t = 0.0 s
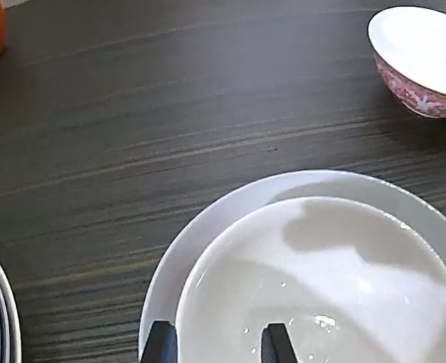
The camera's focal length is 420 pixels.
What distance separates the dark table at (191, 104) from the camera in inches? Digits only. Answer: 12.3
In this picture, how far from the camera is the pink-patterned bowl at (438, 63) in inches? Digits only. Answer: 12.0
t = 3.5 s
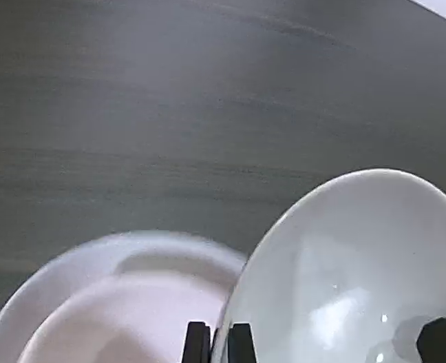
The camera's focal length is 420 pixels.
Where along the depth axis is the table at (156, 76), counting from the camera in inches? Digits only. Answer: 11.5
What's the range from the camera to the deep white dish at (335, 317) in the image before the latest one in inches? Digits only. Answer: 6.5
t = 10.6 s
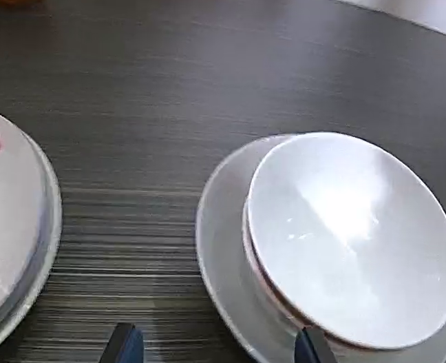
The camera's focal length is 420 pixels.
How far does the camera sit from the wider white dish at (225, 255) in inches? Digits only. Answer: 6.9
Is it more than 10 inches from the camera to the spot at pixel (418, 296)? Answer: nope
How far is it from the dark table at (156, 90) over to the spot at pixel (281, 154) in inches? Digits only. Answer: 6.9
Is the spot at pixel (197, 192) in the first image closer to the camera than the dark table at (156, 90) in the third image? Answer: yep
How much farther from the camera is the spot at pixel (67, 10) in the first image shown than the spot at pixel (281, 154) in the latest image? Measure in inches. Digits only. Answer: 8.8
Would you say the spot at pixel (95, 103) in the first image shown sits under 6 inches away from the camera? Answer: nope
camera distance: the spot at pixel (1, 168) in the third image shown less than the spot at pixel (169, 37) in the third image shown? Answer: yep
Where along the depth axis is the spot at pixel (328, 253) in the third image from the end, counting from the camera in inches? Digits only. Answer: 6.8
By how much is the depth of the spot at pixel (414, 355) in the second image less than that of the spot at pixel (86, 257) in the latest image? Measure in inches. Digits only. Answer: 3.5
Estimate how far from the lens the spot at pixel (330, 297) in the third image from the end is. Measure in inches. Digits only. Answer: 6.6
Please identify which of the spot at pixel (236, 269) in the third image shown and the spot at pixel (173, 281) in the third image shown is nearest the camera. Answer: spot at pixel (236, 269) in the third image shown
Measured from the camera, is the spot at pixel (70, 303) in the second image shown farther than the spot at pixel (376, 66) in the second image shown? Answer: nope
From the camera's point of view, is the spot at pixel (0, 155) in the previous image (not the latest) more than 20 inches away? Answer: nope
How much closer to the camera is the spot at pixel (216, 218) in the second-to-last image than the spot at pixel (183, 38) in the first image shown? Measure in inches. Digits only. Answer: 4.1
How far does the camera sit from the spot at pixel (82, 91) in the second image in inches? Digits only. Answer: 10.4
